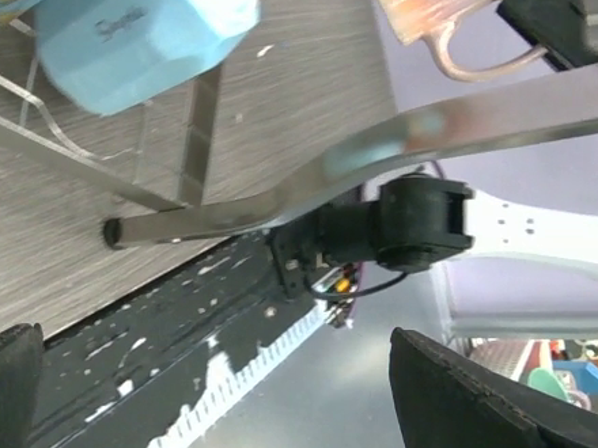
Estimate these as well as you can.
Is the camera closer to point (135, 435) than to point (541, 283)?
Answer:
yes
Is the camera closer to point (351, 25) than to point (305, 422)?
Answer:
no
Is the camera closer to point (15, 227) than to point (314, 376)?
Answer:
yes
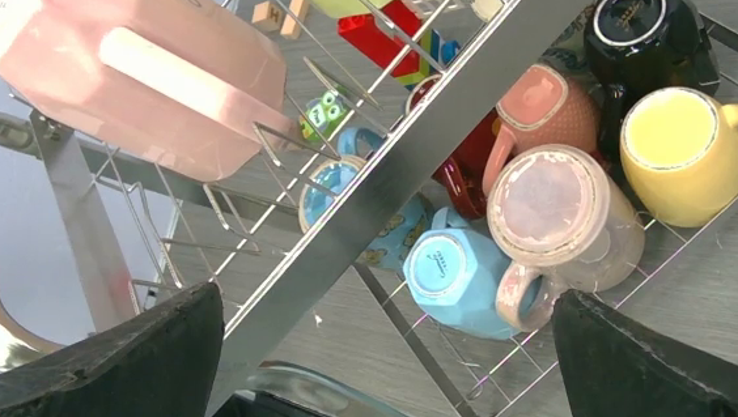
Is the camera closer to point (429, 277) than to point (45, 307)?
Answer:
yes
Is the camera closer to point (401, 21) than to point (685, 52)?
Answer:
no
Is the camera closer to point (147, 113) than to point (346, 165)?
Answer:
yes
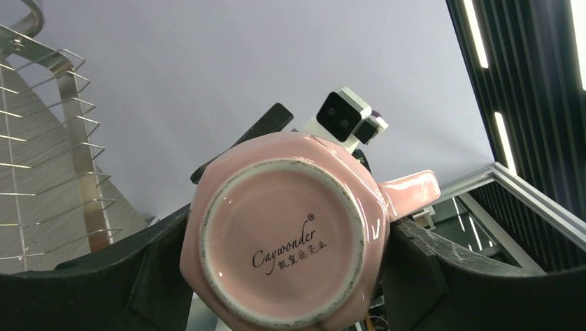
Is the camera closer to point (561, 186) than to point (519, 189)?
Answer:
no
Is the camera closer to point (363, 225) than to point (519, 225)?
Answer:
yes
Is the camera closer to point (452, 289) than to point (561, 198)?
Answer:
yes
